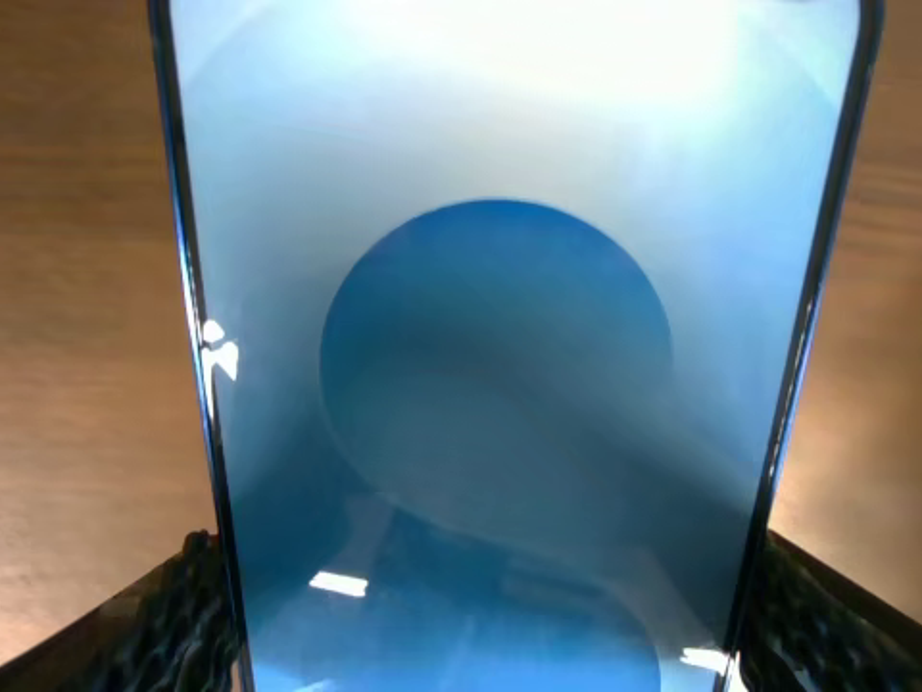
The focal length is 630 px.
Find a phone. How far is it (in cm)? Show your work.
Pixel: (506, 189)
Edges: (194, 346), (807, 346)
Size in the image = 807 - 194 = 613 px
True size ≈ 8.0 cm
Depth = focal length * true size / size in the image = 630 * 8.0 / 613 = 8.2 cm
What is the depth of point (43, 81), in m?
0.219
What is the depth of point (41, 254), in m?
0.226
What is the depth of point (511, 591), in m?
0.090
